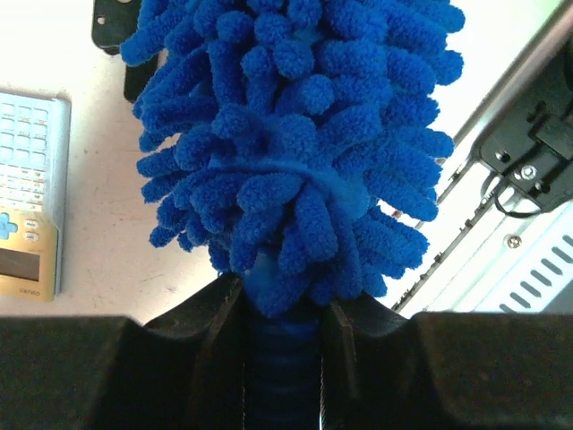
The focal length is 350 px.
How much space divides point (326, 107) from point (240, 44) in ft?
0.098

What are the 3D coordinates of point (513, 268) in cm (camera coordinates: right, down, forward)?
(16.9, 4.0, 25.9)

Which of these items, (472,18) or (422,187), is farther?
(472,18)

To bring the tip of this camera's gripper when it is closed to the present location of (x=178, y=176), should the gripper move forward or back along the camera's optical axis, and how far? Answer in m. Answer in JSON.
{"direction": "back", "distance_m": 0.027}

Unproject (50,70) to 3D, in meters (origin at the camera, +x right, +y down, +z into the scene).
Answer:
(-0.182, -0.111, 0.268)

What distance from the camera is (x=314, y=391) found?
0.351ft

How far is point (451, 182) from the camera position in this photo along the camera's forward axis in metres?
0.256

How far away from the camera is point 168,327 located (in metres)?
0.073

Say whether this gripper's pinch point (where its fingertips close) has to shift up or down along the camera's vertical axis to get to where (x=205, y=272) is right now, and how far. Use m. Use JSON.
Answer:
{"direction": "down", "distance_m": 0.029}

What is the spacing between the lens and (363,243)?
10.9cm

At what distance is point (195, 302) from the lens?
0.092m

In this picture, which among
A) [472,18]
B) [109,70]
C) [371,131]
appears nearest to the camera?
[371,131]

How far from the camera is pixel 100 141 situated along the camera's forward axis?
0.273 metres

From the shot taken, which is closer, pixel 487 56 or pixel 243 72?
pixel 243 72

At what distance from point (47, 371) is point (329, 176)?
8.1 centimetres

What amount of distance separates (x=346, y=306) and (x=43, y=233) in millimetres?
277

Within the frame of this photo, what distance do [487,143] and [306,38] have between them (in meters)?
0.199

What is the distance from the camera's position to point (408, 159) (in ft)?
0.331

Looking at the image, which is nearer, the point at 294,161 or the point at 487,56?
the point at 294,161

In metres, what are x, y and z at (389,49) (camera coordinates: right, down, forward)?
(0.029, -0.046, 0.097)

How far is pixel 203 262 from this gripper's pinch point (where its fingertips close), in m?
0.148

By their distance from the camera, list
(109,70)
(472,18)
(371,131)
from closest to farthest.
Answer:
(371,131) < (472,18) < (109,70)

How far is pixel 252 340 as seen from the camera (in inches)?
4.11

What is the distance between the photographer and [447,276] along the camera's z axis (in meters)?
0.266

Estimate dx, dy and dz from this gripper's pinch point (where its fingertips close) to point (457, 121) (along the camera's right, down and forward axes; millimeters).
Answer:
(124, -84, 100)

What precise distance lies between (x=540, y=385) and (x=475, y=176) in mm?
256

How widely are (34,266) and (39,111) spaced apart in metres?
0.121
